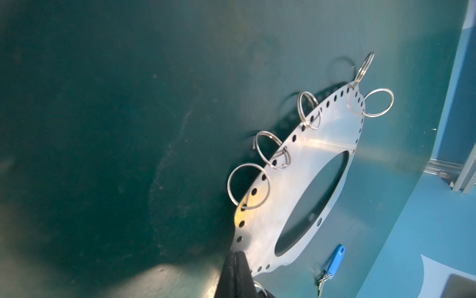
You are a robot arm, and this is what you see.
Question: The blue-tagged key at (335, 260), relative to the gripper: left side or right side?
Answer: right

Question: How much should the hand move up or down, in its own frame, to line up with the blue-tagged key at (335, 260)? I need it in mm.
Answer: down 127 mm

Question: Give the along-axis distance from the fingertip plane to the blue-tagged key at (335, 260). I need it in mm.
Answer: 90 mm

